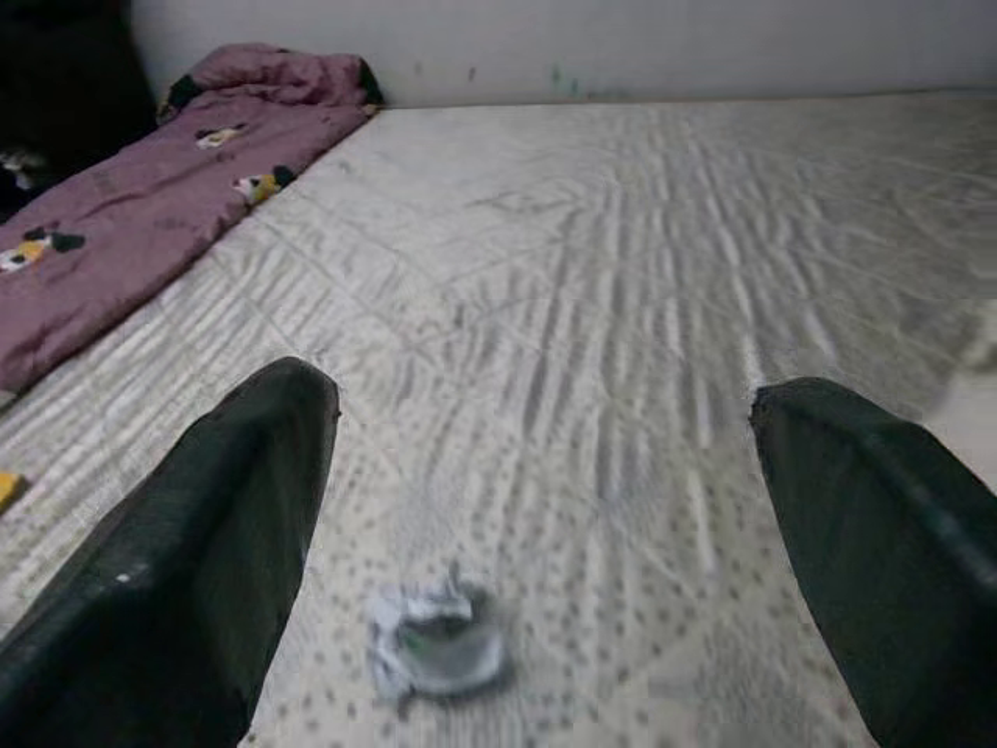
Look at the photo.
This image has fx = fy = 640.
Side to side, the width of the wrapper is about 81 mm.
